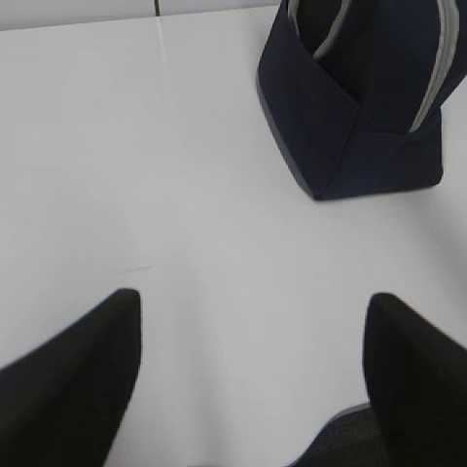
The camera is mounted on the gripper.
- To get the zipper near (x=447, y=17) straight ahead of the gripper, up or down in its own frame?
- Up.
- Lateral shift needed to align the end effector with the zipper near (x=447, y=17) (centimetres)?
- 14.3 centimeters to the right.
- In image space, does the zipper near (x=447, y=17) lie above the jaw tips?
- Yes.
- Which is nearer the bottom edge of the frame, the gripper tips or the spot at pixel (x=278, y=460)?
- The spot at pixel (x=278, y=460).
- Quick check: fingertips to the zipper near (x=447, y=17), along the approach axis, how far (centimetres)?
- Roughly 28.9 centimeters.
